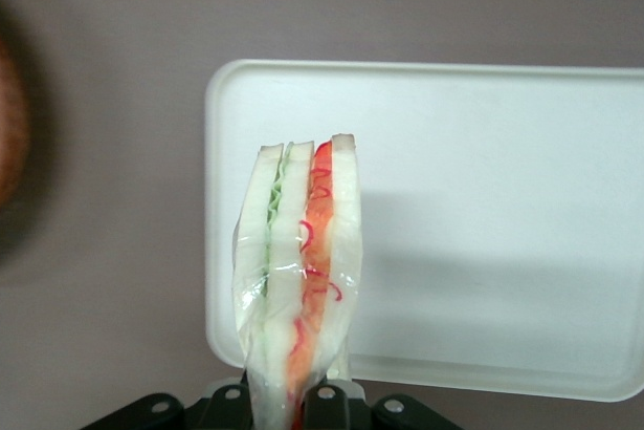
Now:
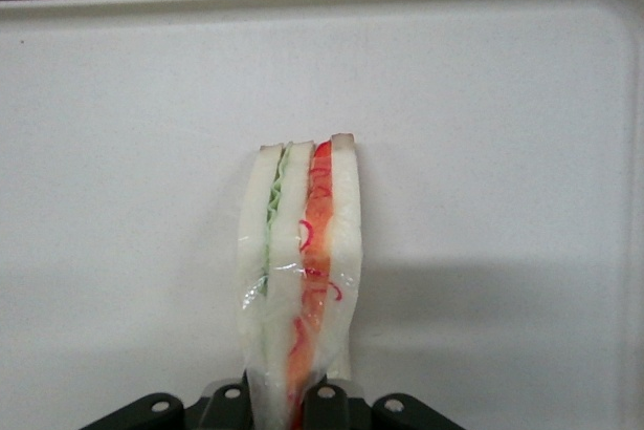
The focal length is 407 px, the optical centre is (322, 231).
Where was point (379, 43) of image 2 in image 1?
[504, 99]
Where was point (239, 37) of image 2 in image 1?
[412, 88]
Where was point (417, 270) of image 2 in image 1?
[509, 246]
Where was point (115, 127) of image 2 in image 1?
[326, 139]
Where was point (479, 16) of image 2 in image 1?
[572, 86]
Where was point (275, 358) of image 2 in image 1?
moved
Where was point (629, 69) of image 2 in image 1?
out of view
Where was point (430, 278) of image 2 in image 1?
[517, 252]
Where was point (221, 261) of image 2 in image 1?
[383, 229]
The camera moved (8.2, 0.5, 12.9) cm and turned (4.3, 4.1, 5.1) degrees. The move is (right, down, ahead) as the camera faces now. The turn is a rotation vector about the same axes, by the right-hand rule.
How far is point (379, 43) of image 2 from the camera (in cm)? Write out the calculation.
Same point in image 1: (504, 99)
Lens distortion: small
Corrected for the turn = (504, 99) rotated by (-4.3, -4.1, -5.1) degrees = (456, 122)
Disparity in y = 122 - 43 = 79 px
Pixels from centre = 122 - 231 = -109 px
Depth = (focal length * move down - pixels from centre * move ahead) / disparity = (407 * 0.5 - (-109) * 12.9) / 79 = (203.5 - (-1406.1)) / 79 = 1609.6 / 79 = 20.4 cm
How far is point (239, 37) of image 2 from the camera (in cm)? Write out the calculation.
Same point in image 1: (412, 88)
Lens distortion: small
Corrected for the turn = (412, 88) rotated by (-4.3, -4.1, -5.1) degrees = (369, 117)
Disparity in x = 369 - 239 = 130 px
Pixels from centre = 369 - 322 = 47 px
Depth = (focal length * move right - pixels from centre * move ahead) / disparity = (407 * 8.2 - 47 * 12.9) / 130 = (3337.4 - 606.3) / 130 = 2731.1 / 130 = 21.0 cm
